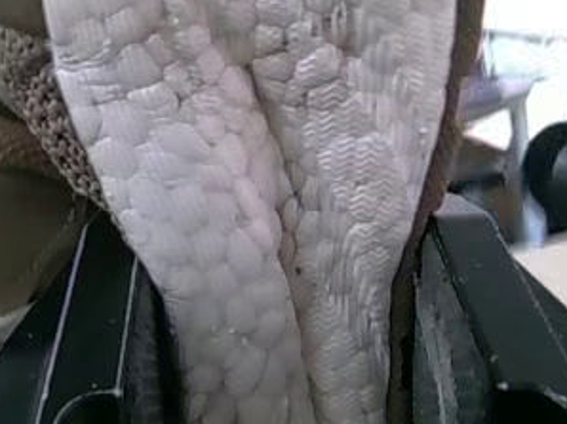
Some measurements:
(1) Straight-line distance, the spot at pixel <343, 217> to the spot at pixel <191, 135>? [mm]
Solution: About 17 millimeters apart.
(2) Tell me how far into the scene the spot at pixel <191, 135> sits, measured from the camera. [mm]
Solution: About 66 millimeters.
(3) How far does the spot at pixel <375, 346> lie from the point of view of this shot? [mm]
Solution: Somewhere near 81 millimeters.
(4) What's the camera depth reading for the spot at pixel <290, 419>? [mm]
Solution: Around 82 millimeters.
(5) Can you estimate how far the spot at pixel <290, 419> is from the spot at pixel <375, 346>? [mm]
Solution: approx 12 millimeters
